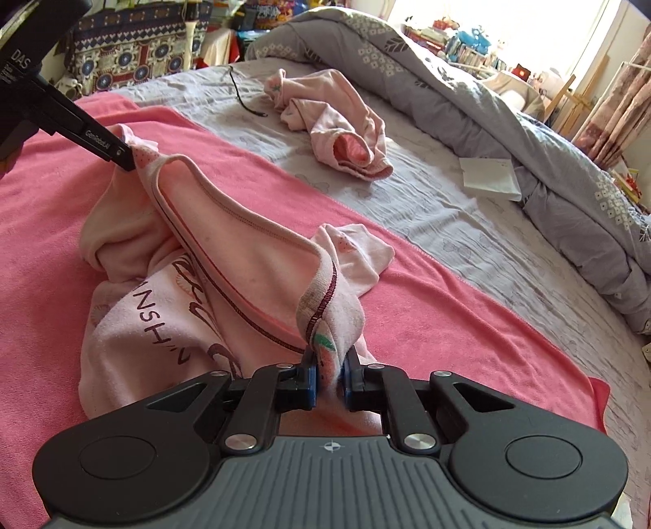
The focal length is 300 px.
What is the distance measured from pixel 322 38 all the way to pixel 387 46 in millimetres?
204

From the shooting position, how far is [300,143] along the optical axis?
0.482 m

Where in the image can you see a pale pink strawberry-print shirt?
[171,292]

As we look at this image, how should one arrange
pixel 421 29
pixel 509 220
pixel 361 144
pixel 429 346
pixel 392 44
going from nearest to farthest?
pixel 429 346, pixel 361 144, pixel 509 220, pixel 392 44, pixel 421 29

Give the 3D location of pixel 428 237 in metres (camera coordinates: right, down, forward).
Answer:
(0.146, -0.066, 0.441)

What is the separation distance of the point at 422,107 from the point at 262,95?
40.7 centimetres

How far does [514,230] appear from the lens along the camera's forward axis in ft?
1.888

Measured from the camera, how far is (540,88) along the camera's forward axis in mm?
1457

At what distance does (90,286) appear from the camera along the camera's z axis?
0.717 feet

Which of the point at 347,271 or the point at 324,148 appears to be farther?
the point at 324,148

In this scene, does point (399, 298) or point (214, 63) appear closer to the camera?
point (399, 298)

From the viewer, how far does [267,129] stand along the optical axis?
0.480 meters

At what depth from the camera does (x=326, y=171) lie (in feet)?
1.492

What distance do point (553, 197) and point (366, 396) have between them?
2.564 ft

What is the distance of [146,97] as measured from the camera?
0.443 meters

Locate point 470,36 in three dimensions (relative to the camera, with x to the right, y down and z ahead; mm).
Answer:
(1196, -2110, 1772)

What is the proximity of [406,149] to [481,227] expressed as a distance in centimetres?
23.6

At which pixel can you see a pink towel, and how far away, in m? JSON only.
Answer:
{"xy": [427, 317], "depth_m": 0.344}

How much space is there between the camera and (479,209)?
561mm
